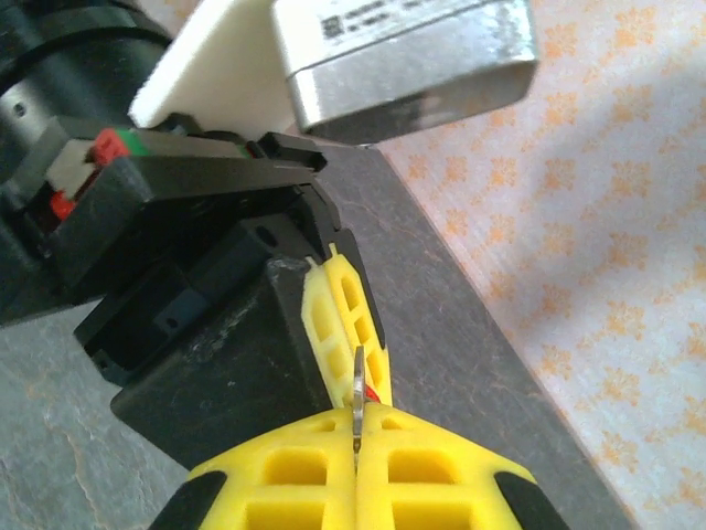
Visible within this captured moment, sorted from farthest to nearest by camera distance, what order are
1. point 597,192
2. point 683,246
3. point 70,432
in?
point 597,192, point 683,246, point 70,432

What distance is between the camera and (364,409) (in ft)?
0.279

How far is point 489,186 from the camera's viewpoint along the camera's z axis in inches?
28.56

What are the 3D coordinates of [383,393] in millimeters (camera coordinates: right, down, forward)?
(8, 39, 126)

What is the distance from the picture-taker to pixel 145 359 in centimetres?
10.7

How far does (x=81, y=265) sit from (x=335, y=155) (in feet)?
2.497

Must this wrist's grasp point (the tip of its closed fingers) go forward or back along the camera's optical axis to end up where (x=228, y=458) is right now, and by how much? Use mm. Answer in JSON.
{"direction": "back", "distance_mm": 25}

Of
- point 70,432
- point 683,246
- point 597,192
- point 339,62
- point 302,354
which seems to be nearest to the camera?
point 339,62

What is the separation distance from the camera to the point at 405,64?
2.58 inches

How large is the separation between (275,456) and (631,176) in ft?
2.082

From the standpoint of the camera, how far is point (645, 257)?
1.829ft

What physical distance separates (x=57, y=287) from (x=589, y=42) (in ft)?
2.295

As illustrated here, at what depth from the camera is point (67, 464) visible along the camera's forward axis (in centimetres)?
34.4

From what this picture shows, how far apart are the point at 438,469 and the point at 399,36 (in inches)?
2.74

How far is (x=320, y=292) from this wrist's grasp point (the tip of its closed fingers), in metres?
0.031

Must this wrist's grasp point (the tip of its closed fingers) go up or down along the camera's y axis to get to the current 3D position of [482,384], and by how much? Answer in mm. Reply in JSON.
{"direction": "down", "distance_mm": 140}

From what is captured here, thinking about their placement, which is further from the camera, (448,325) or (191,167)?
(448,325)

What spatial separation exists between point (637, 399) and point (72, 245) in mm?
691

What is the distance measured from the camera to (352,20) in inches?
2.61

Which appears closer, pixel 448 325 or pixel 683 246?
pixel 683 246

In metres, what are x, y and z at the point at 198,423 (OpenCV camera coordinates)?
(-0.037, 0.037, 0.098)

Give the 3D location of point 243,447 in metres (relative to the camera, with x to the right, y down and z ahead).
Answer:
(-0.019, 0.031, 0.072)

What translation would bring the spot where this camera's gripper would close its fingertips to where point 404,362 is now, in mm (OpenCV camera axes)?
(62, 99, 477)

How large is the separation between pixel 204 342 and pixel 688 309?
0.620m

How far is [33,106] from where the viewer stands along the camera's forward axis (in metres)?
0.096

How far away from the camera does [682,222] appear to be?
525 mm

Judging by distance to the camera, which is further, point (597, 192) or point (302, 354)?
point (597, 192)
